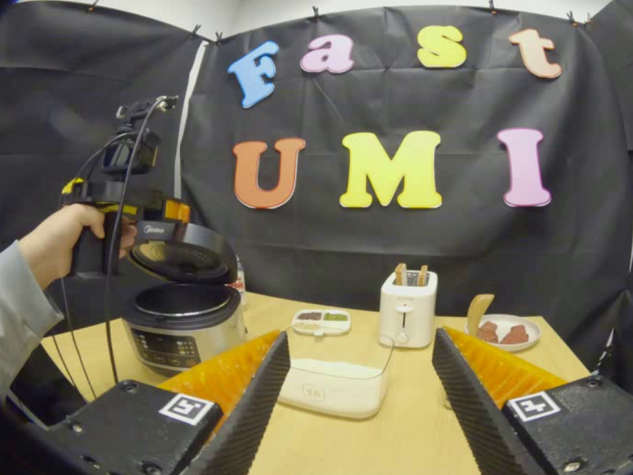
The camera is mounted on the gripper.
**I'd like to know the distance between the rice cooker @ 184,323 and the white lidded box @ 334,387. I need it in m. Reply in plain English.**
Between the rice cooker @ 184,323 and the white lidded box @ 334,387, the distance is 0.271m.

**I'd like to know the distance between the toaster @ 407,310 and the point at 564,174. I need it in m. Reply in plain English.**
Between the toaster @ 407,310 and the point at 564,174, the distance is 0.750m.

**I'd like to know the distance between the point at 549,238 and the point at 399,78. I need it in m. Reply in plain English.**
Between the point at 549,238 and the point at 399,78, the distance is 0.872m.

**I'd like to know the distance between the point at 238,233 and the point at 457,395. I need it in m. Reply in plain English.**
Between the point at 238,233 and the point at 457,395, the distance is 1.137m.

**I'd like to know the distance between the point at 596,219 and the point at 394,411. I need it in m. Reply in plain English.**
Between the point at 596,219 and the point at 394,411, the distance is 0.929m.

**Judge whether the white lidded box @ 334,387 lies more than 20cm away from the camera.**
Yes.

